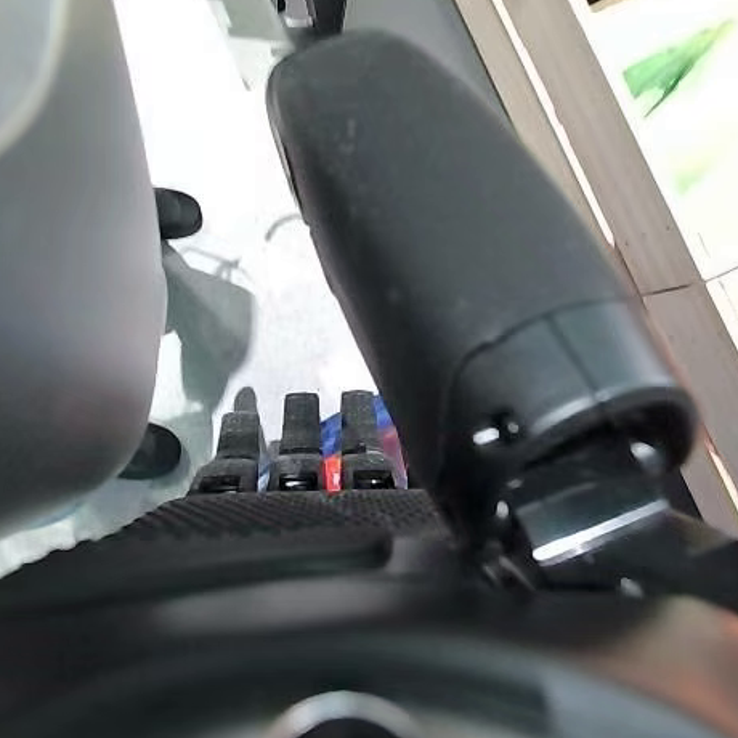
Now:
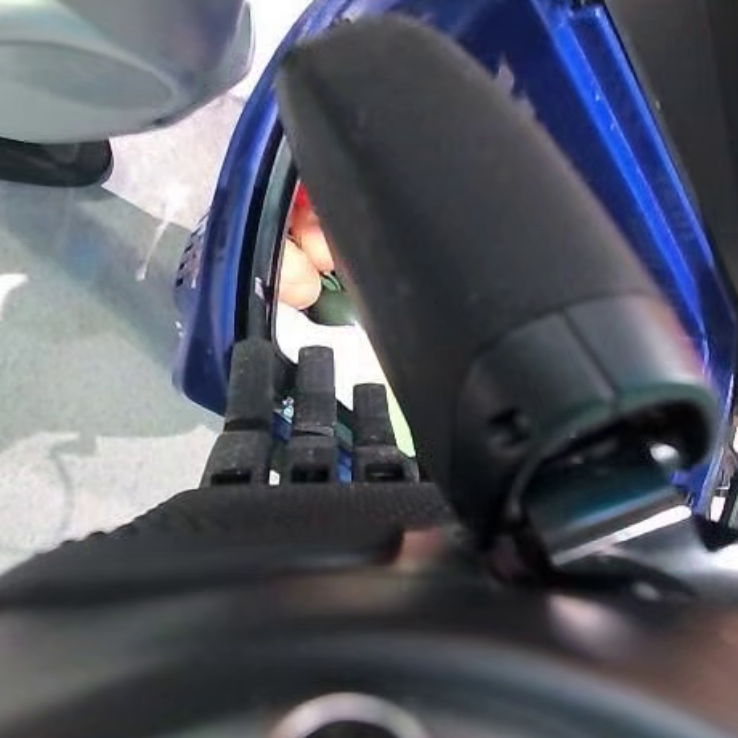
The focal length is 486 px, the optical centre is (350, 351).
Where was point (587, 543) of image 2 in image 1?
moved
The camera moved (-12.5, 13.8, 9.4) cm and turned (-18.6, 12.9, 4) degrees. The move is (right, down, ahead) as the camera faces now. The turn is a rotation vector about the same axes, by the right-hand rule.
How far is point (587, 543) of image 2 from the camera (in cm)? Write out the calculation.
In image 1: it moved, so can't triangulate
Estimated depth ≈ 5.8 cm
